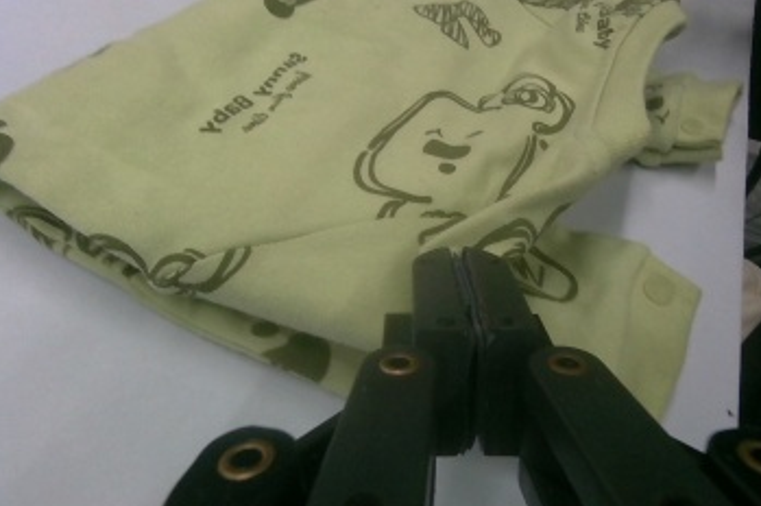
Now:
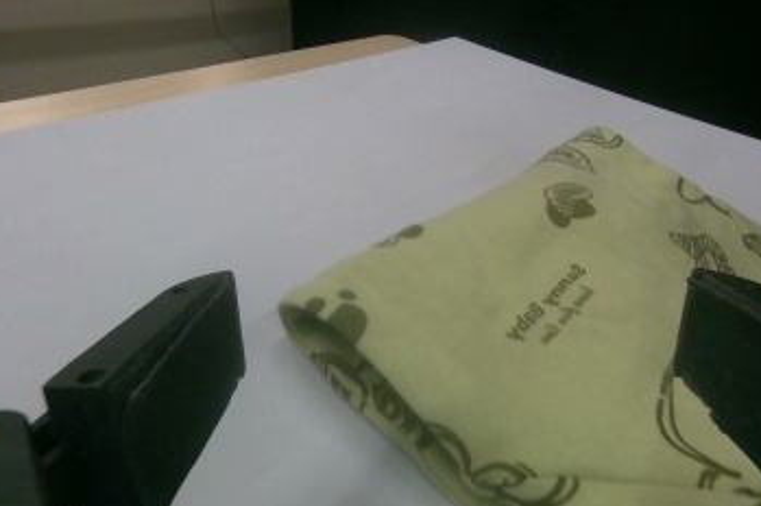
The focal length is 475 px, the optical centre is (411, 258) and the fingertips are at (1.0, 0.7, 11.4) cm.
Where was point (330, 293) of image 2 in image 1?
out of view
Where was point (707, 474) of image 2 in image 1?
[391, 204]
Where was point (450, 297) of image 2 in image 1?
[135, 106]
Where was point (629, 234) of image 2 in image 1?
[362, 12]
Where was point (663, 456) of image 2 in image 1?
[348, 201]
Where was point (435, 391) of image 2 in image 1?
[96, 202]
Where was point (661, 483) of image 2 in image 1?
[337, 224]
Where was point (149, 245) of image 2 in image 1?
out of view
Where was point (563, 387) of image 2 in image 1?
[257, 168]
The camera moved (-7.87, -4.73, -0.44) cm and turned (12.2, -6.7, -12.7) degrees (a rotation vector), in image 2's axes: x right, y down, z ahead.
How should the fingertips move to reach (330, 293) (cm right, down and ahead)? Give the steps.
Same point in image 1: out of view, so can't triangulate
Depth ≈ 17.0 cm
Right of the camera = (x - centre x) * depth / focal length = (330 - 411) * 17.0 / 475 = -2.9 cm
Down from the camera = (y - centre y) * depth / focal length = (293 - 258) * 17.0 / 475 = 1.3 cm
From the fingertips = (right, down, depth) - fingertips = (-2.9, 1.3, 17.0) - (1.0, 0.7, 11.4) = (-3.9, 0.6, 5.6) cm
Between the fingers? no
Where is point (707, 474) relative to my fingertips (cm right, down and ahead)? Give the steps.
Same point in image 1: (391, 204)
Lens distortion: small
Corrected for the turn = (391, 204) rotated by (-12.2, 6.7, 12.7) degrees = (448, 308)
Parallax in x = 448 - 707 = -259 px
Pixels from centre = 448 - 411 = 37 px
Depth = (focal length * move right - pixels from centre * move ahead) / parallax = (475 * (-7.87) - 37 * (-0.44)) / (-259) = (-3738.25 - (-16.28)) / (-259) = -3721.97 / (-259) = 14.4 cm
Right of the camera = (x - centre x) * depth / focal length = (707 - 411) * 14.4 / 475 = 9.0 cm
Down from the camera = (y - centre y) * depth / focal length = (474 - 258) * 14.4 / 475 = 6.5 cm
From the fingertips = (right, down, depth) - fingertips = (9.0, 6.5, 14.4) - (1.0, 0.7, 11.4) = (8.0, 5.8, 3.0) cm
Between the fingers? no
